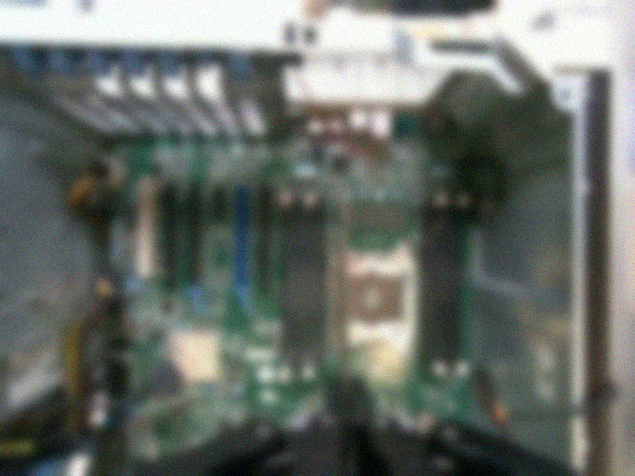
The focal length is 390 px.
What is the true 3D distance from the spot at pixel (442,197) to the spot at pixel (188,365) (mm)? approximately 266 millimeters
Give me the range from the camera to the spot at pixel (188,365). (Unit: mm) approximately 341 millimeters
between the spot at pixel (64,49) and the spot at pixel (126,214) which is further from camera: the spot at pixel (126,214)
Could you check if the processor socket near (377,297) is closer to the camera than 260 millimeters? no
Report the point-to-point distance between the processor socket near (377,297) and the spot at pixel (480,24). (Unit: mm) approximately 222 millimeters
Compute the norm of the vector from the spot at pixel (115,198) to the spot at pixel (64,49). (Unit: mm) approximately 147 millimeters
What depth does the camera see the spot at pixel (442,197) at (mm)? approximately 339 millimeters
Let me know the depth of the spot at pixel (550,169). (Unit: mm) approximately 240 millimeters
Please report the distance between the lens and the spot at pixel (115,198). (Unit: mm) approximately 343 millimeters
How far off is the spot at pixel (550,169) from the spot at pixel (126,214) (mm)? approximately 330 millimeters
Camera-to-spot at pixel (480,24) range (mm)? approximately 221 millimeters
